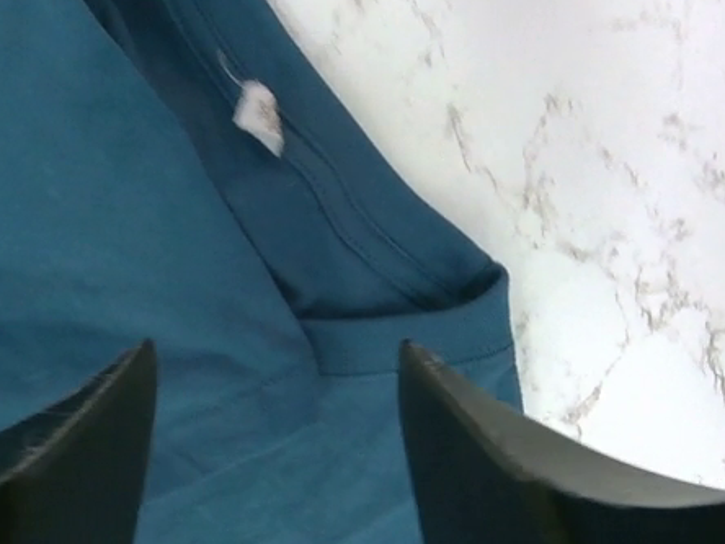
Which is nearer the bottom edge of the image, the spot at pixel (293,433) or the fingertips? The spot at pixel (293,433)
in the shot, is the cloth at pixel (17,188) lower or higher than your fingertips Higher
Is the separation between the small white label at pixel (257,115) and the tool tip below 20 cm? Yes
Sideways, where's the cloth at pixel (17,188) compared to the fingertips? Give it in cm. 7.9 to the left
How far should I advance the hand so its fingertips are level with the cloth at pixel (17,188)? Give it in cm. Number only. 6.4
